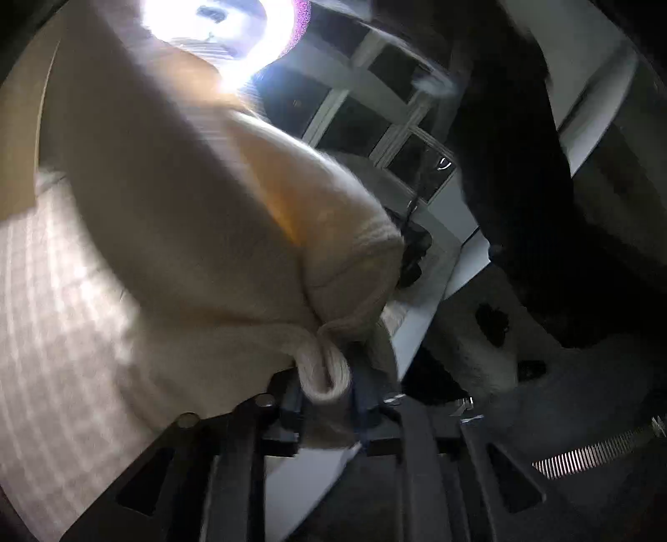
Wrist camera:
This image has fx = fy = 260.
> closer to camera: the spot at pixel x=283, y=294 or the spot at pixel x=254, y=429?
The spot at pixel x=254, y=429.
> Give the 3D distance separating the spot at pixel x=283, y=294 and the spot at pixel x=231, y=262.
2.3 cm.
> Estimate depth: the spot at pixel x=267, y=371.
9.5 cm.
